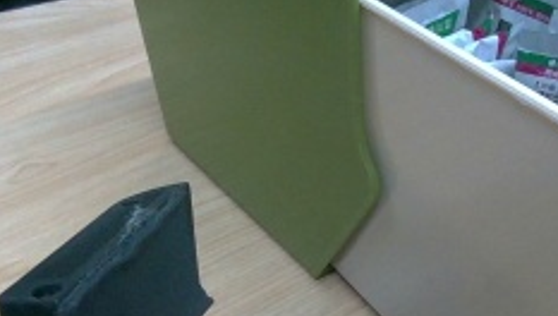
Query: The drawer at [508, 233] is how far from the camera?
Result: Its depth is about 0.098 metres.
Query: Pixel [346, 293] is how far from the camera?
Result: Its depth is about 0.194 metres.
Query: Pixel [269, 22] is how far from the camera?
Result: Its depth is about 0.152 metres.
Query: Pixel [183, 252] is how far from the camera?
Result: Its depth is about 0.086 metres.
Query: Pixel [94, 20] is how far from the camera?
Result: Its depth is about 0.392 metres.
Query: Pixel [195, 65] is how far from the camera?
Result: Its depth is about 0.208 metres.
